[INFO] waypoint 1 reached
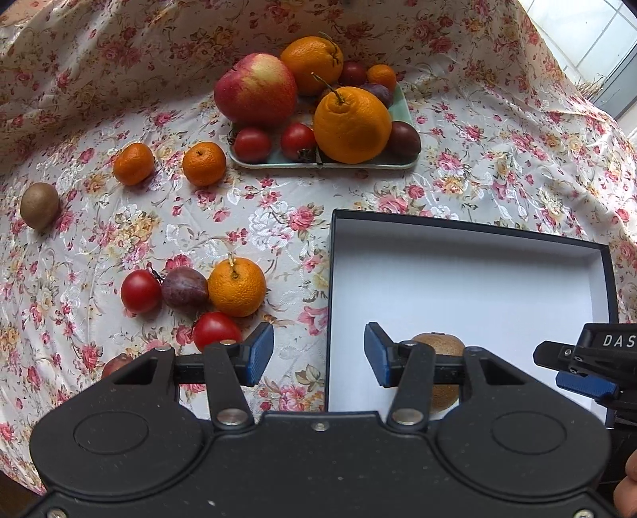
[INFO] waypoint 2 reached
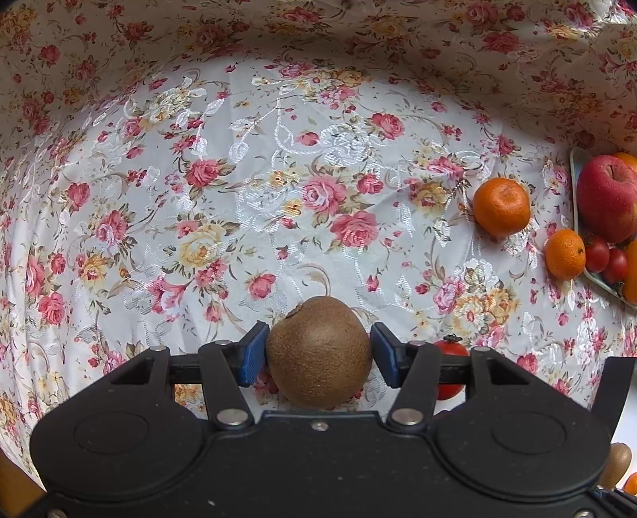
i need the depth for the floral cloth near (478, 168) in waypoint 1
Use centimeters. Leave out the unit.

28.0

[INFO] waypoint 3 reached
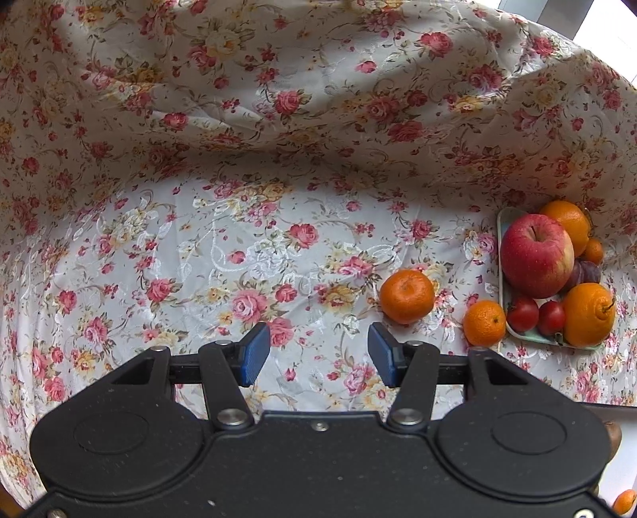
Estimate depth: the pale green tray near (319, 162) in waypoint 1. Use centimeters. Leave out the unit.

25.0

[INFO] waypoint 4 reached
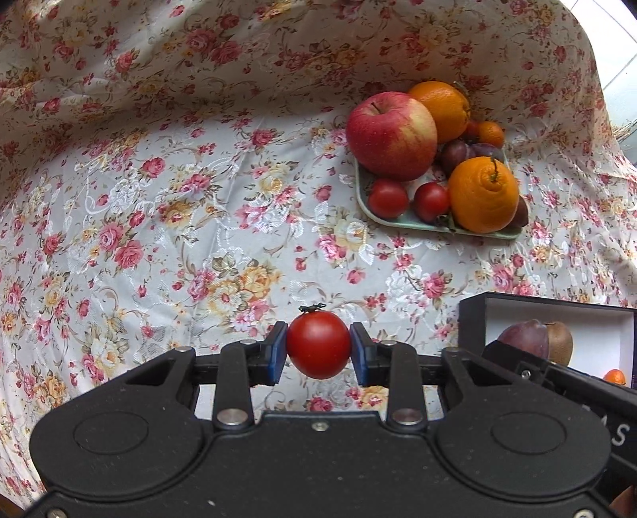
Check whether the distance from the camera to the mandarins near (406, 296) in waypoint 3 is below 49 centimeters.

Yep.

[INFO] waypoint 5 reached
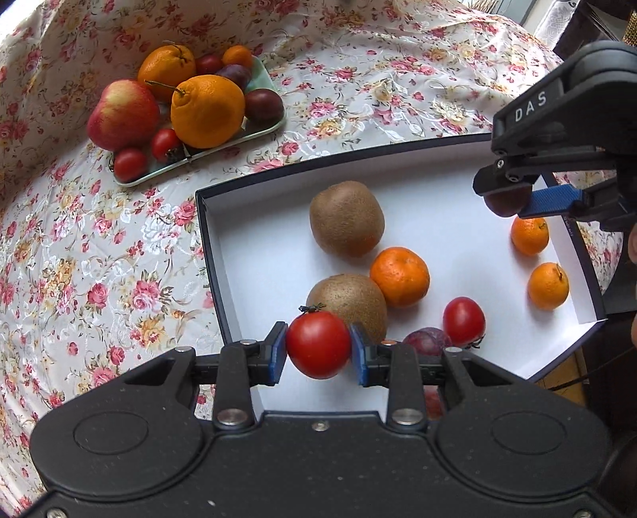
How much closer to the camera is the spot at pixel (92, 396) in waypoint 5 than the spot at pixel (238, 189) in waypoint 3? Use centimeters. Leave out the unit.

21.9

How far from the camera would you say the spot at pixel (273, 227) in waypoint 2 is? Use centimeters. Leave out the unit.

17.8

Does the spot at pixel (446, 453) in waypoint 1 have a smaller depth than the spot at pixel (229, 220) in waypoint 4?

Yep.

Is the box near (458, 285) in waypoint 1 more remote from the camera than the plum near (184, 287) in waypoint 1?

Yep.

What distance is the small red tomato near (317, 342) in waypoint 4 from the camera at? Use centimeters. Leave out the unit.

12.7

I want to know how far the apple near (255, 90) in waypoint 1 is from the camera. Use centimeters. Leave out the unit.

21.2

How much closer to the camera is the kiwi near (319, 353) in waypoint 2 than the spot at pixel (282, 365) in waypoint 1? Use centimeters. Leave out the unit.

8.8

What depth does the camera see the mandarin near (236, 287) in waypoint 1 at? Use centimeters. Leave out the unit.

19.3

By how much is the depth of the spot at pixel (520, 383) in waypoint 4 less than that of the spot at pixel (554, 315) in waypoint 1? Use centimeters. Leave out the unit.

16.8

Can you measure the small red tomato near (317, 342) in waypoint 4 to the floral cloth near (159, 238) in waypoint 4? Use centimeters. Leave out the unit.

17.3

